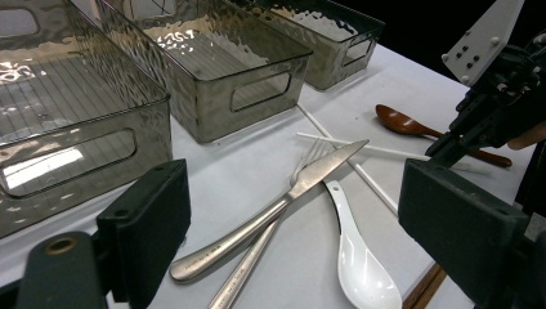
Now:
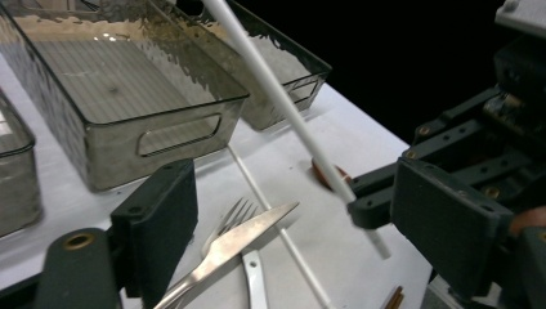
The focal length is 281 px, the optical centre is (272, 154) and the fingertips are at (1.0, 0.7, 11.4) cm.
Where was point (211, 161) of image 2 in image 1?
[285, 117]
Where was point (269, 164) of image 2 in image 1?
[336, 116]
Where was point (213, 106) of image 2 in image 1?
[284, 63]
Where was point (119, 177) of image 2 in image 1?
[218, 130]
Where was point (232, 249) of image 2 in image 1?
[316, 177]
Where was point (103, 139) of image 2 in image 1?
[208, 95]
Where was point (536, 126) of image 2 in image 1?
out of view
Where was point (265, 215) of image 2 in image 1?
[341, 151]
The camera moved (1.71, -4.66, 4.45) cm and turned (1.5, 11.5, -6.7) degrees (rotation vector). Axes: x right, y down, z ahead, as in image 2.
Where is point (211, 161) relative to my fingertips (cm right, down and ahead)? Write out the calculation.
Same point in image 1: (285, 117)
Lens distortion: small
Corrected for the turn = (285, 117) rotated by (-1.5, -11.5, 6.7) degrees = (232, 123)
Disparity in y = 123 − 161 = -38 px
Pixels from centre = 123 − 154 = -31 px
Depth = (focal length × move down − pixels from centre × move ahead) / disparity = (281 × (-4.66) − (-31) × 4.45) / (-38) = (-1309.46 − (-137.95)) / (-38) = -1171.51 / (-38) = 30.8 cm
Right of the camera = (x − centre x) × depth / focal length = (211 − 272) × 30.8 / 281 = -6.7 cm
Down from the camera = (y − centre y) × depth / focal length = (161 − 154) × 30.8 / 281 = 0.8 cm
Offset = (right, down, depth) − fingertips = (-6.7, 0.8, 30.8) − (1.0, 0.7, 11.4) = (-7.7, 0.1, 19.4) cm
Between the fingers? no
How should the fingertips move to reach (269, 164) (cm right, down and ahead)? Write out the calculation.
Same point in image 1: (336, 116)
Lens distortion: small
Corrected for the turn = (336, 116) rotated by (-1.5, -11.5, 6.7) degrees = (282, 129)
Disparity in y = 129 − 164 = -35 px
Pixels from centre = 129 − 154 = -25 px
Depth = (focal length × move down − pixels from centre × move ahead) / disparity = (281 × (-4.66) − (-25) × 4.45) / (-35) = (-1309.46 − (-111.25)) / (-35) = -1198.21 / (-35) = 34.2 cm
Right of the camera = (x − centre x) × depth / focal length = (269 − 272) × 34.2 / 281 = -0.4 cm
Down from the camera = (y − centre y) × depth / focal length = (164 − 154) × 34.2 / 281 = 1.2 cm
Offset = (right, down, depth) − fingertips = (-0.4, 1.2, 34.2) − (1.0, 0.7, 11.4) = (-1.4, 0.5, 22.8) cm
Between the fingers? no
